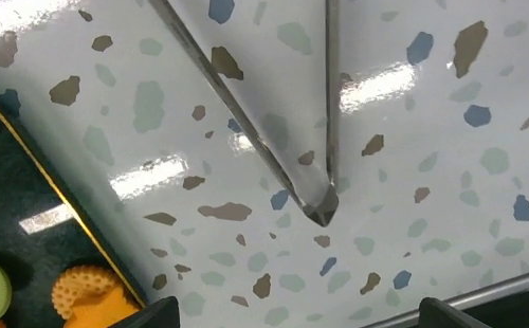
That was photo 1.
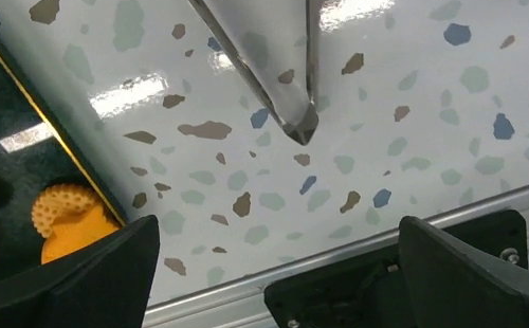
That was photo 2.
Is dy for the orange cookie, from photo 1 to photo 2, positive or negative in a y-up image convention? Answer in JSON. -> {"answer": "positive"}
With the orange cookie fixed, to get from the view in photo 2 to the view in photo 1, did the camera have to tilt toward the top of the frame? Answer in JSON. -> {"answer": "yes"}
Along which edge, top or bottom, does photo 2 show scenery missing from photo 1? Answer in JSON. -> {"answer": "bottom"}
